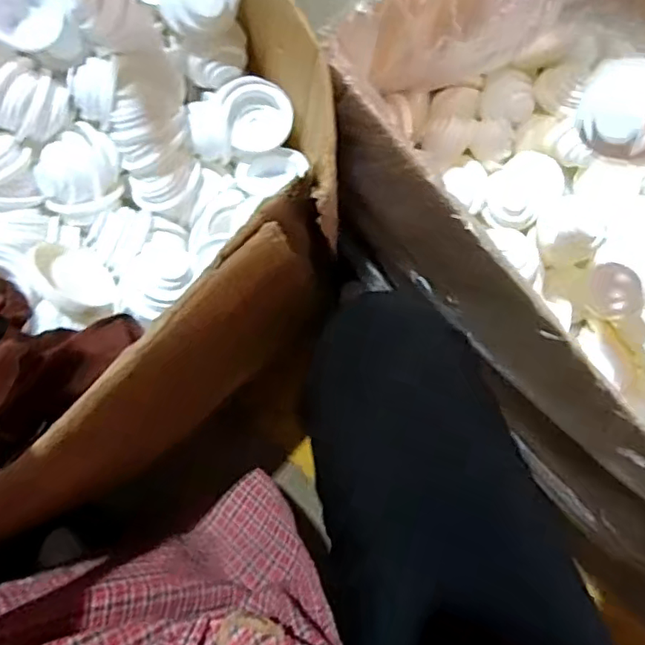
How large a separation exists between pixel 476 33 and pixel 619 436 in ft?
1.294

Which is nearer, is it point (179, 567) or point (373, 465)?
point (179, 567)

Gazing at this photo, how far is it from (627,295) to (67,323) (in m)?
0.614

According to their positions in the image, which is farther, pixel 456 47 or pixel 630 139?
pixel 456 47

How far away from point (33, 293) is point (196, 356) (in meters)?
0.166

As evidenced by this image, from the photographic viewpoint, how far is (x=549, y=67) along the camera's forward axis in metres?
0.759

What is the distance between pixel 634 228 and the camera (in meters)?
0.772

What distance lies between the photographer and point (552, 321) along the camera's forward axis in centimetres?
46.4

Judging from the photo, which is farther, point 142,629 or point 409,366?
point 409,366

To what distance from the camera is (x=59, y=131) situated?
530mm

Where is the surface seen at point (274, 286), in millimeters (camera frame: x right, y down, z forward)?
(-42, -33, 496)

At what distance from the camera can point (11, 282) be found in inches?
20.09

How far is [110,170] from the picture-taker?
543 millimetres

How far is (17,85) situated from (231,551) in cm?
51.0

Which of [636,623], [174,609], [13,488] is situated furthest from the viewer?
[636,623]

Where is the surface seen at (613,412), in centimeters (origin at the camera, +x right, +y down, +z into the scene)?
(22.5, 6.6, 46.7)

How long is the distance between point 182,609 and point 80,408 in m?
0.237

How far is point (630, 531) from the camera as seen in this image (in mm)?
542

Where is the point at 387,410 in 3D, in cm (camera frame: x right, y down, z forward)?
(7.1, 9.3, 66.0)

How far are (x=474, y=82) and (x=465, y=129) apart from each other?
7.6 centimetres

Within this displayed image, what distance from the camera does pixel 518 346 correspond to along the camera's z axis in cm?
50.5

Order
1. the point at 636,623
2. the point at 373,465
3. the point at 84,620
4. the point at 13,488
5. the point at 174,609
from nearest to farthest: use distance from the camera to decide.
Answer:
the point at 13,488
the point at 84,620
the point at 174,609
the point at 373,465
the point at 636,623

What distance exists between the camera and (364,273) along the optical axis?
659mm
